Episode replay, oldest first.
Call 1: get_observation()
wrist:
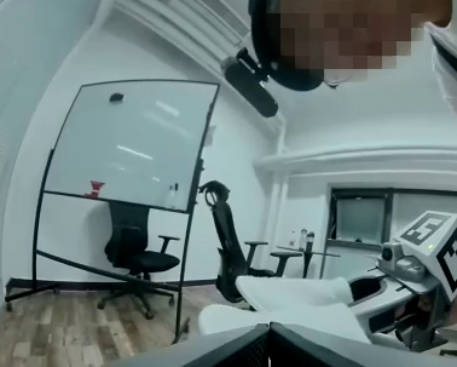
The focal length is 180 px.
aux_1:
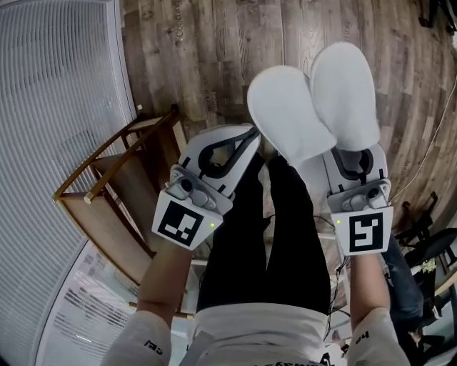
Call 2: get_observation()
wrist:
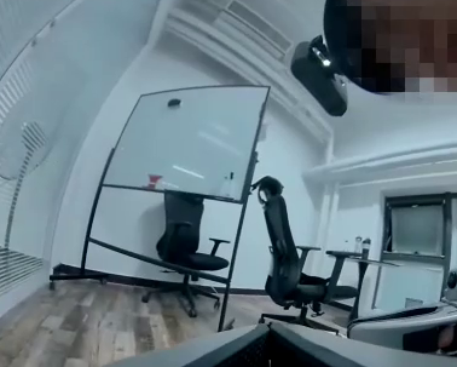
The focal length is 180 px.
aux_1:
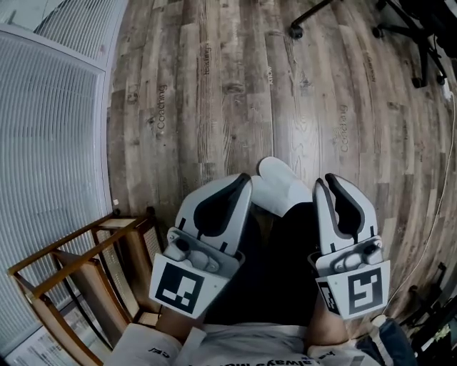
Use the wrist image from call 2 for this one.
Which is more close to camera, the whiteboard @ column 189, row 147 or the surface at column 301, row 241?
the whiteboard @ column 189, row 147
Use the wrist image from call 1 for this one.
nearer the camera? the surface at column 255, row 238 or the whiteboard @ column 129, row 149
the whiteboard @ column 129, row 149
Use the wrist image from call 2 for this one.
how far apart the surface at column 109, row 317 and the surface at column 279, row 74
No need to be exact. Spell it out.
two hundred ninety-nine centimetres
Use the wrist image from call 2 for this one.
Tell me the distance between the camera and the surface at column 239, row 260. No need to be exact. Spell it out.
two hundred eleven centimetres
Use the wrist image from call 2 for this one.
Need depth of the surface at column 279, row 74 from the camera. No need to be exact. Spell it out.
two hundred thirty-two centimetres
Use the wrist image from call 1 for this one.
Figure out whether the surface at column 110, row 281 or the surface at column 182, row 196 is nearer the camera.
the surface at column 182, row 196
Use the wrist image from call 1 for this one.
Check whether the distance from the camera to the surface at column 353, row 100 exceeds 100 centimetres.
yep
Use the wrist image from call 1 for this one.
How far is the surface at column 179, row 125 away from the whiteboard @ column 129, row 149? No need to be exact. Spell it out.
thirty-three centimetres
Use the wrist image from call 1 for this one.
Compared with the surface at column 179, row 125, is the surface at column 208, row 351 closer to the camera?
yep
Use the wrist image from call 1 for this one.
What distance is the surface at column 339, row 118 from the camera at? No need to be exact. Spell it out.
two hundred fifty-nine centimetres
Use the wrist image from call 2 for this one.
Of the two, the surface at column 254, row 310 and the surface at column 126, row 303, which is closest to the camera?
the surface at column 126, row 303
